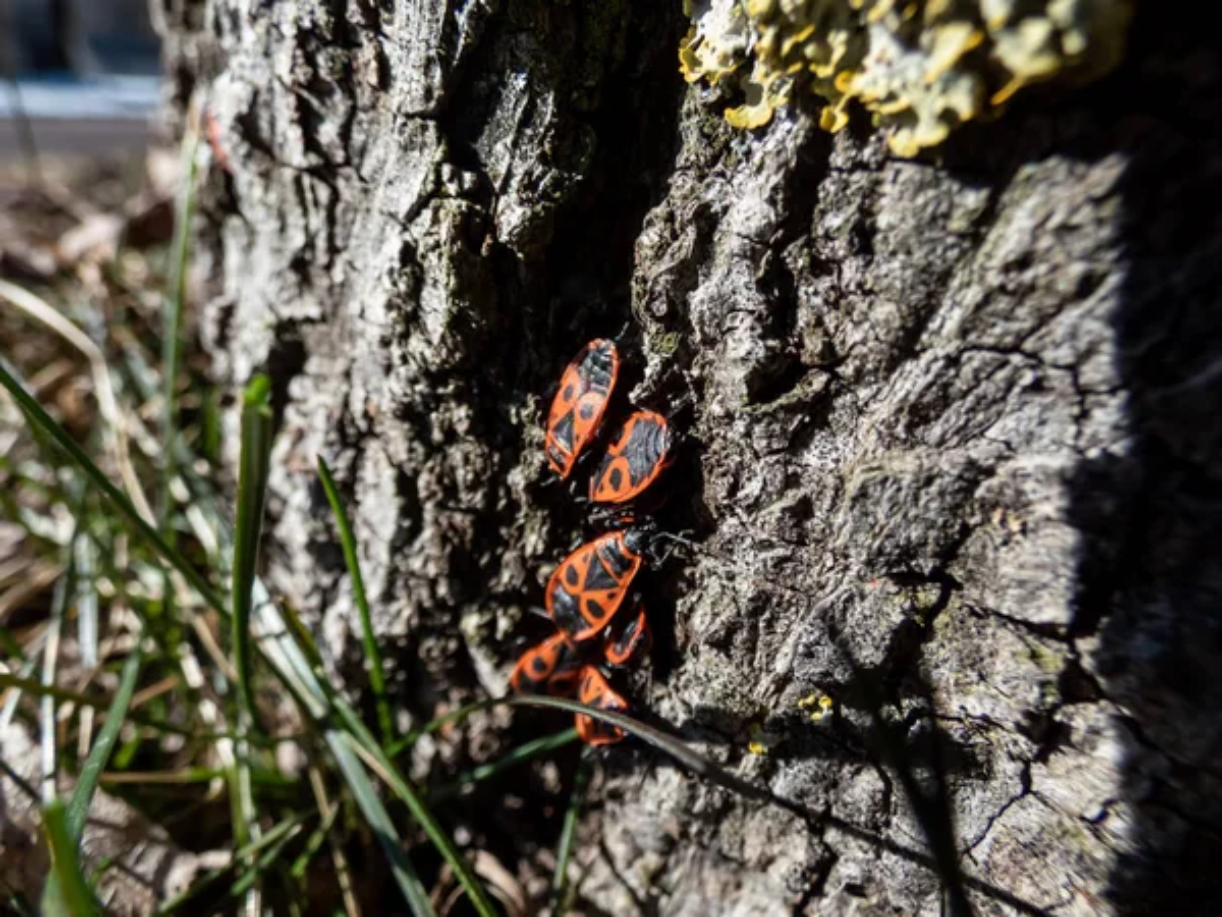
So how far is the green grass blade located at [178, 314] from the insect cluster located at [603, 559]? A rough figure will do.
2 in
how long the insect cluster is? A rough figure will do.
1 in
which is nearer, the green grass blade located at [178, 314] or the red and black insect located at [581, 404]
The red and black insect
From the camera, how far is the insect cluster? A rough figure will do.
3 in
